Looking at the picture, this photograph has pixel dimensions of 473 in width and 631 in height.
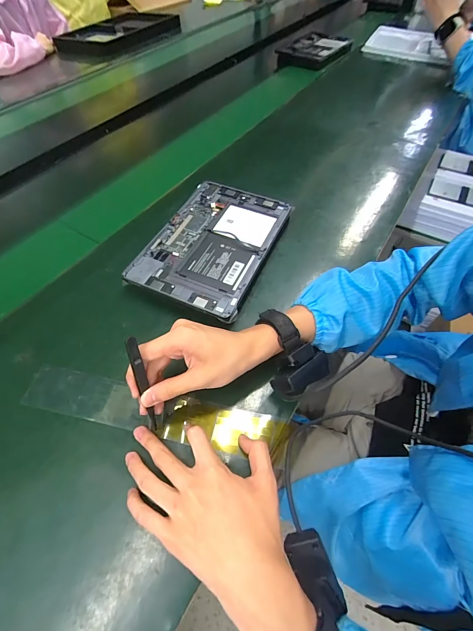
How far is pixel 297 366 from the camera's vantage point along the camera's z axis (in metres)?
0.318

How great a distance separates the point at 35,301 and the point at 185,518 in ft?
1.151

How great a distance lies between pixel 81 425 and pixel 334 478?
0.347 m

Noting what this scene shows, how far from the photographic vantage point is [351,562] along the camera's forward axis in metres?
0.424

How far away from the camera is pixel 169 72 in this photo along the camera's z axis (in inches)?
42.73

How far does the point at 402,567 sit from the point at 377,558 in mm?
30

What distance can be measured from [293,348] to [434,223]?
724 mm

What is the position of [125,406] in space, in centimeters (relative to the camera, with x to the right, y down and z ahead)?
(-12.7, 10.4, 33.8)

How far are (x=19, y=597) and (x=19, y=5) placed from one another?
5.871 ft

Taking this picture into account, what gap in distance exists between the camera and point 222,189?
20.77 inches

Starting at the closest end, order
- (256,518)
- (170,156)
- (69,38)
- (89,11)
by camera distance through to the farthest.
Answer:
1. (256,518)
2. (170,156)
3. (69,38)
4. (89,11)

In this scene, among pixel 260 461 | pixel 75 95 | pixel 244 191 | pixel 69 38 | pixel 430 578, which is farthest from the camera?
pixel 69 38

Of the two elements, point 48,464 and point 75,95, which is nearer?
point 48,464

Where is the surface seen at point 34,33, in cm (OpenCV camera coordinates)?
(-78.9, -110.4, 115.3)

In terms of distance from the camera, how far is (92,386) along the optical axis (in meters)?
0.350

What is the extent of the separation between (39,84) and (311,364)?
54.77 inches

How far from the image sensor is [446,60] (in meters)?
0.934

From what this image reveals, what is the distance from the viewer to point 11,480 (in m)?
0.299

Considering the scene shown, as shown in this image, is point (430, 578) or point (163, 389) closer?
point (163, 389)

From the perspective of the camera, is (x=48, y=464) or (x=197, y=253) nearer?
(x=48, y=464)

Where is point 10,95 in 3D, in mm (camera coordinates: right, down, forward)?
(-799, -778, 1042)

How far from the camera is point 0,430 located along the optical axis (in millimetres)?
323

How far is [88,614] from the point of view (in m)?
0.242
